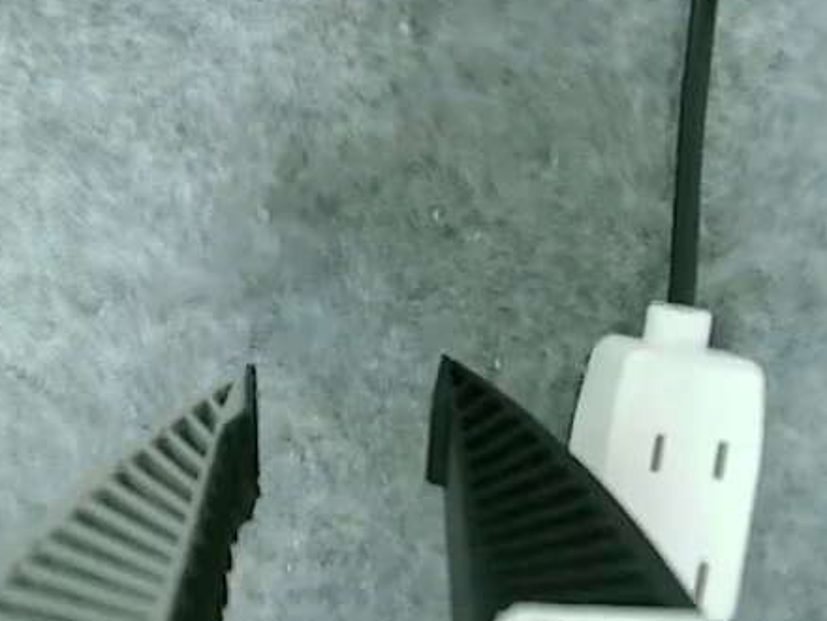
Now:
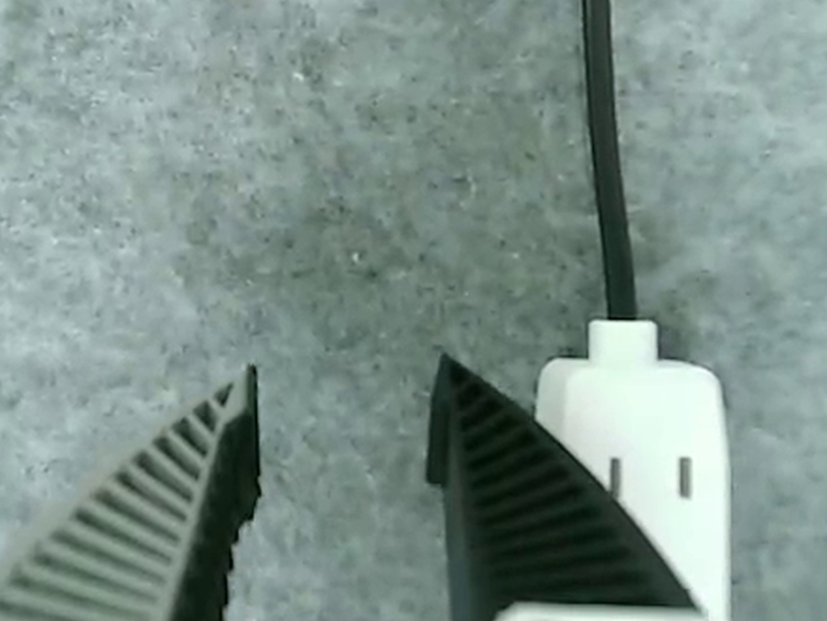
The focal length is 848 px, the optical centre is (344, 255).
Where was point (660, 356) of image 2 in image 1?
[710, 344]
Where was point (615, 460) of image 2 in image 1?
[660, 437]
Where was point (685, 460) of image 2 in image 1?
[723, 443]
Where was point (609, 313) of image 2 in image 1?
[669, 296]
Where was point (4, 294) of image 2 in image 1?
[94, 203]
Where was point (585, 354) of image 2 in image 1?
[639, 333]
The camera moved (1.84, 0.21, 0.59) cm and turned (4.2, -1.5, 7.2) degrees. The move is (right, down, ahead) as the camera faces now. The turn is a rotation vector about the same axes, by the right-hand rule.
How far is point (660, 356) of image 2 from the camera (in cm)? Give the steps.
Same point in image 1: (710, 344)
Lens distortion: small
Corrected for the turn = (710, 344) rotated by (-4.2, 1.5, -7.2) degrees = (752, 360)
Parallax in x = 752 - 660 = 92 px
Pixels from centre = 752 - 344 = 408 px
Depth = (focal length * move right - pixels from centre * move ahead) / parallax = (848 * 1.84 - 408 * 0.59) / 92 = (1560.32 - 240.72) / 92 = 1319.6 / 92 = 14.3 cm
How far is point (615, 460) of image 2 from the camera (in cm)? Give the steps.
Same point in image 1: (660, 437)
Lens distortion: small
Corrected for the turn = (660, 437) rotated by (-4.2, 1.5, -7.2) degrees = (716, 461)
Parallax in x = 716 - 615 = 101 px
Pixels from centre = 716 - 344 = 372 px
Depth = (focal length * move right - pixels from centre * move ahead) / parallax = (848 * 1.84 - 372 * 0.59) / 101 = (1560.32 - 219.48) / 101 = 1340.84 / 101 = 13.3 cm
